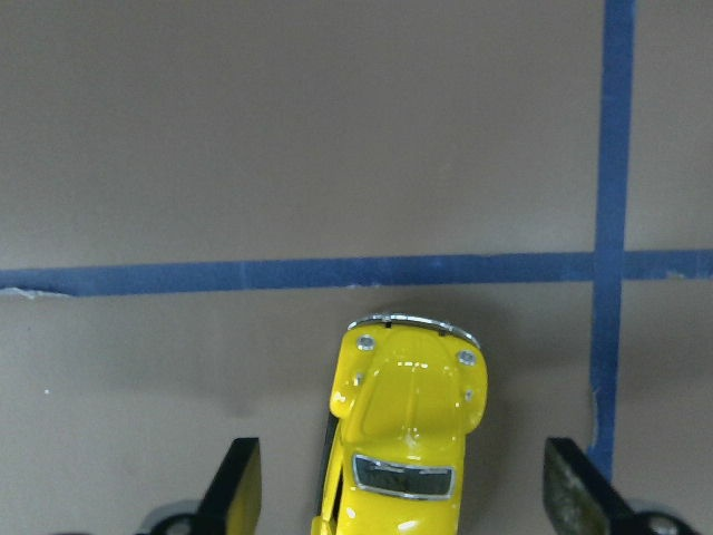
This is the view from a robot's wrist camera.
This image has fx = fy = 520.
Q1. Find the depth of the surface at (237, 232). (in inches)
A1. 6.7 inches.

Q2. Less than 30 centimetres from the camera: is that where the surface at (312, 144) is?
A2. Yes.

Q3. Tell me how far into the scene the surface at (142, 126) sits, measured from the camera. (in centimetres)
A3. 16.4 centimetres.

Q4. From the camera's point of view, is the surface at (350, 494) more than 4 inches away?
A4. Yes.

